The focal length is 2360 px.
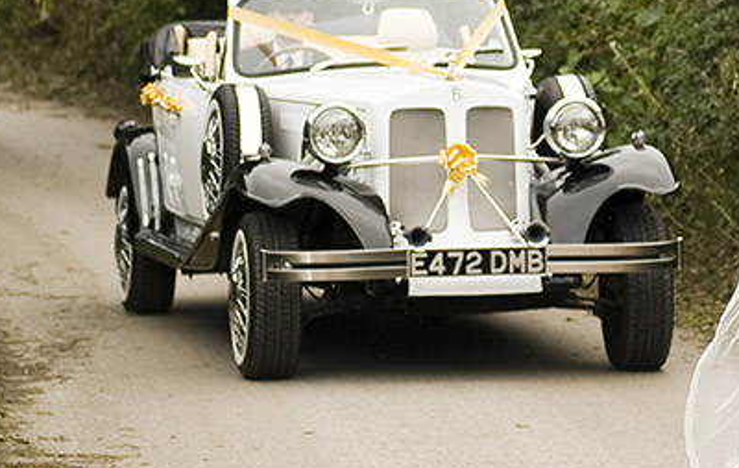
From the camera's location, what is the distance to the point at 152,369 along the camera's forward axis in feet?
37.0

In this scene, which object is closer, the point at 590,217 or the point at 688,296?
the point at 590,217

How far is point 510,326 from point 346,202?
221cm

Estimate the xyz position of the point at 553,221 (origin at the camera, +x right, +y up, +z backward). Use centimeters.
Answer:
(85, 6, -1090)

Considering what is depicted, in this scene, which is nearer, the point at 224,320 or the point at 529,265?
the point at 529,265

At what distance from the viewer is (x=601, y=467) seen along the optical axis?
8.80 meters

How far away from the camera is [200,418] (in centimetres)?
992

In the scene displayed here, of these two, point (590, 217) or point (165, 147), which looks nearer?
point (590, 217)

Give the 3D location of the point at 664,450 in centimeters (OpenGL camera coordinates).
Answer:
(114, -84, -912)

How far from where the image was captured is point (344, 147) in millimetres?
10934

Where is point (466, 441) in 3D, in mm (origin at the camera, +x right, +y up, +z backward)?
(384, -818, -9327)

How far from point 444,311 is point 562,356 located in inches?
39.5

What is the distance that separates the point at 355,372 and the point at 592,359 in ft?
3.97

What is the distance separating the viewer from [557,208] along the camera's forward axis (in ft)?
35.9

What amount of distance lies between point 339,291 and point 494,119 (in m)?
1.12

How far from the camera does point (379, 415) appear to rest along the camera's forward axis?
32.5 ft

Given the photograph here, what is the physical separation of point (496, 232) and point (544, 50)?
18.7ft

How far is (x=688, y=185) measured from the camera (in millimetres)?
14181

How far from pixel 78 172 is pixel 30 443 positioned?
11515mm

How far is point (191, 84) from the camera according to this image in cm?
1280

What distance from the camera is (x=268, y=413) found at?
999 centimetres
